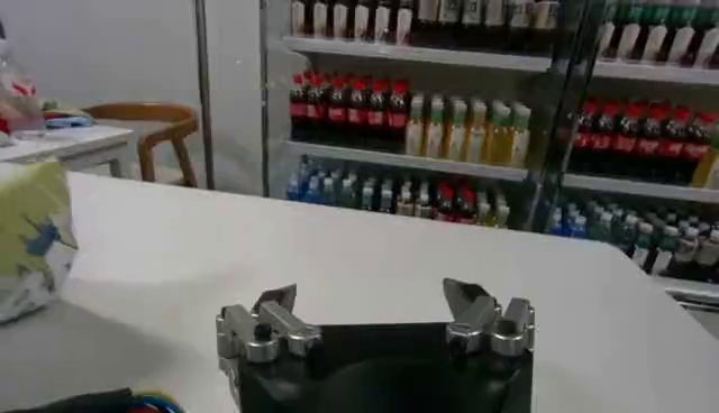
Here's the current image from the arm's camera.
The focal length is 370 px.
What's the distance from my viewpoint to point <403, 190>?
1420 mm
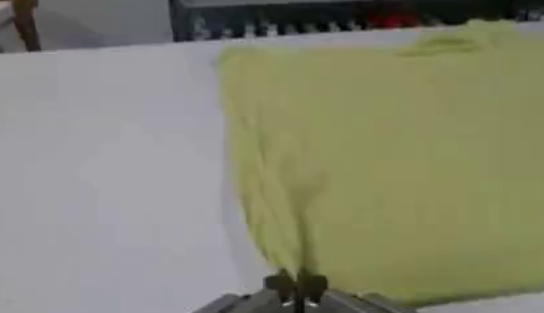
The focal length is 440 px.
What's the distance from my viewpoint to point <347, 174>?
320 mm
